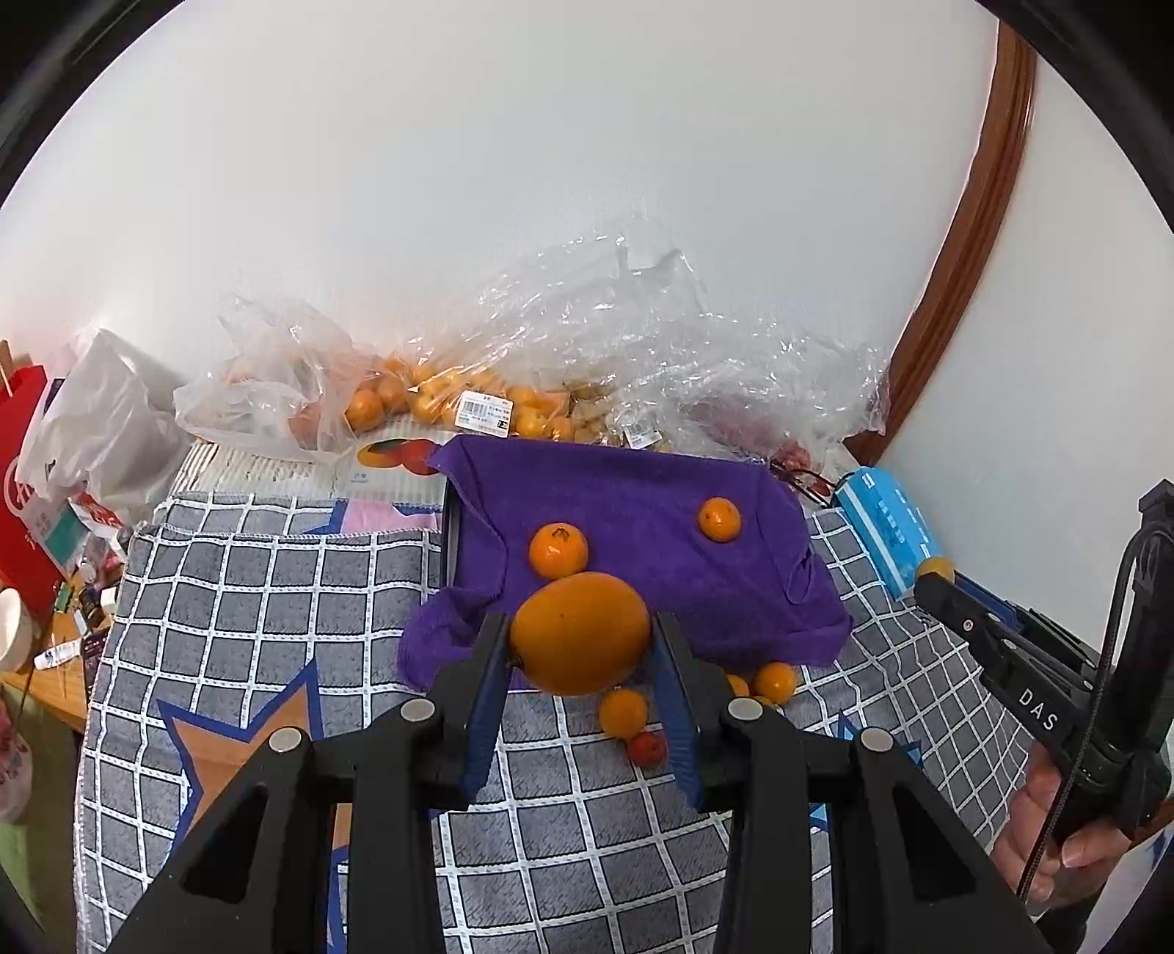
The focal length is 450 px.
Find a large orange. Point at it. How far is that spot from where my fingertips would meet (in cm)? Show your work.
Where the fingertips would meet: pixel (578, 627), depth ≈ 13.1 cm
Large orange: pixel (580, 634), depth ≈ 10.4 cm
Forward = object depth − fingertip depth = 10.4 − 13.1 = -2.7 cm
Right of the fingertips ≈ 0.1 cm
Down from the fingertips ≈ -0.5 cm
Total distance = √(forward² + right² + down²) = √((-2.7)² + 0.1² + (-0.5)²) = 2.7 cm
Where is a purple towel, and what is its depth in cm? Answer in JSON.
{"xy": [752, 601], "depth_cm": 36.8}
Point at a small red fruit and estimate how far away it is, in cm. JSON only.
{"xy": [646, 750], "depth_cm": 24.9}
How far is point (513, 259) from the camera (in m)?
0.415
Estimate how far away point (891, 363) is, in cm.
59.5
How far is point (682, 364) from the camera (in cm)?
42.1
